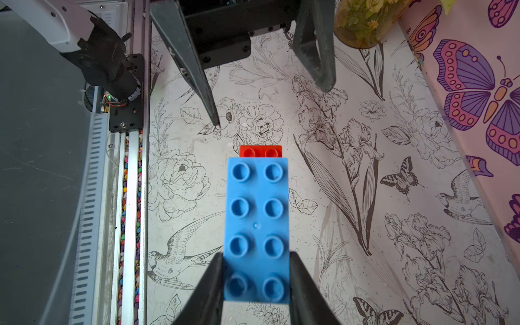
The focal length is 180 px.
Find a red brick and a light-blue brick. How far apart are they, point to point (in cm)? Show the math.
Red brick: at (260, 151), depth ≈ 12.9 cm
Light-blue brick: at (257, 224), depth ≈ 8.7 cm
Gap in the image plane ≈ 3.4 cm
Depth gap = 12.9 − 8.7 = 4.2 cm
Straight-line distance = √(gap in the image plane² + depth gap²) = √(3.4² + 4.2²) = 5.4 cm
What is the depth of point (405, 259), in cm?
36.0
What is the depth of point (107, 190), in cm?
37.9
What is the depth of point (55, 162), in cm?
39.2
